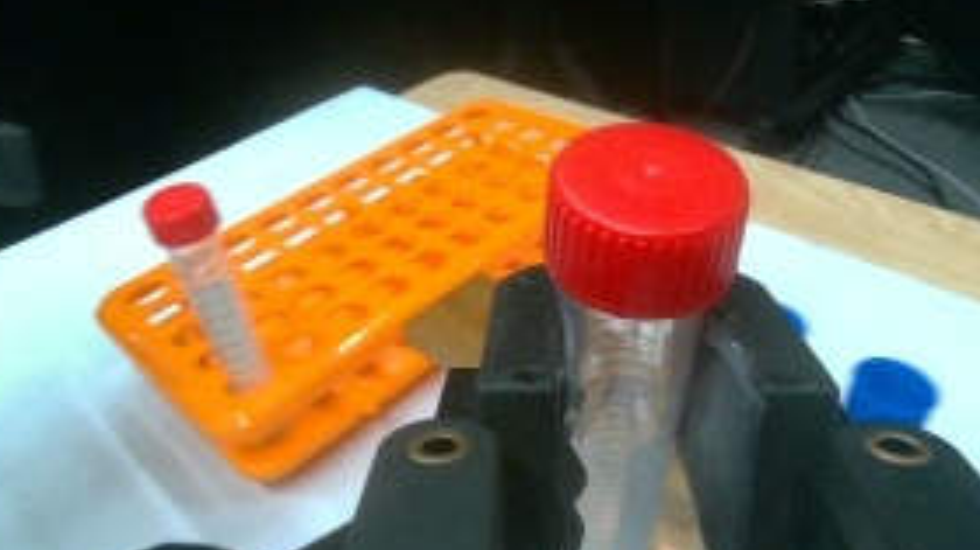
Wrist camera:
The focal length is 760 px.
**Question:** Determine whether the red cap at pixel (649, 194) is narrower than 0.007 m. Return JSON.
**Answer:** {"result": false}

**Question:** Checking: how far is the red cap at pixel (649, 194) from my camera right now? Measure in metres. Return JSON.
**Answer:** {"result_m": 0.067}

